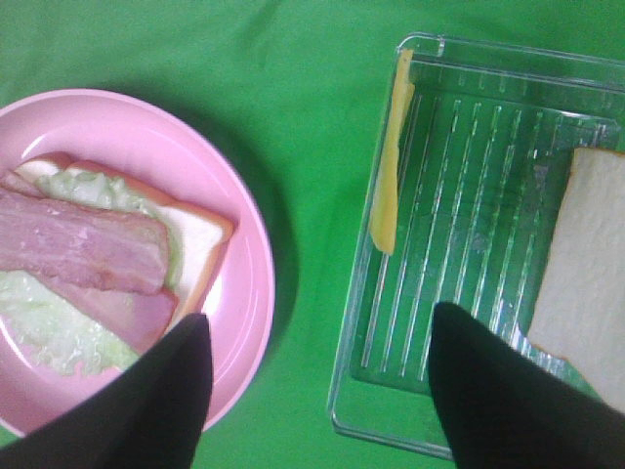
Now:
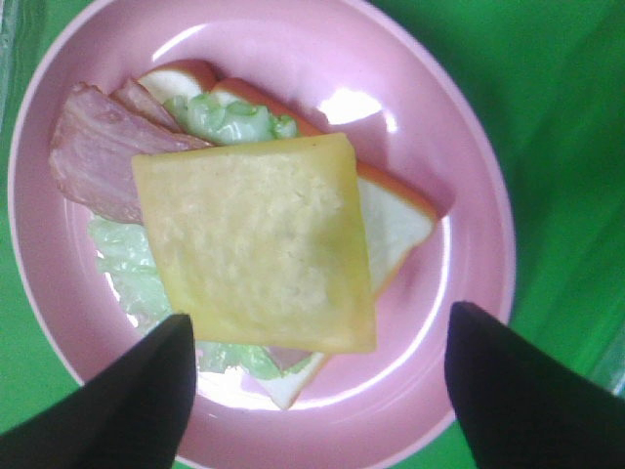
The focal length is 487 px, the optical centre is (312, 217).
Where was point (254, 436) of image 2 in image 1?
hidden
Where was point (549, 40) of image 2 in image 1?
[274, 111]
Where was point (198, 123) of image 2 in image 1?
[57, 190]
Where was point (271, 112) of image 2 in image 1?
[107, 176]
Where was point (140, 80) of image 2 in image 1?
[15, 170]
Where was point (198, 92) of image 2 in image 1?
[56, 171]
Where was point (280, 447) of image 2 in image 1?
hidden
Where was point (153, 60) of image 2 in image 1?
[24, 155]
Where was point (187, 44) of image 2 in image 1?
[48, 142]
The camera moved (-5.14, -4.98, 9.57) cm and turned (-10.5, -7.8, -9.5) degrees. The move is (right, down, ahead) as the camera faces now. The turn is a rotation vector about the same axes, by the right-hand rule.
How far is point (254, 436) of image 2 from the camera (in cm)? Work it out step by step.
In image 1: hidden, so can't triangulate
Estimated depth ≈ 22.8 cm
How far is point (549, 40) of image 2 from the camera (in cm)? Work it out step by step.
In image 1: (274, 111)
Lens distortion: small
Without the rotation = (274, 111) rotated by (10.5, 7.8, 9.5) degrees = (367, 13)
Shift in x = 367 - 549 = -182 px
Pixels from centre = 367 - 312 = 55 px
Depth = (focal length * move right - pixels from centre * move ahead) / shift = (487 * (-5.14) - 55 * 9.57) / (-182) = (-2503.18 - 526.35) / (-182) = -3029.53 / (-182) = 16.6 cm
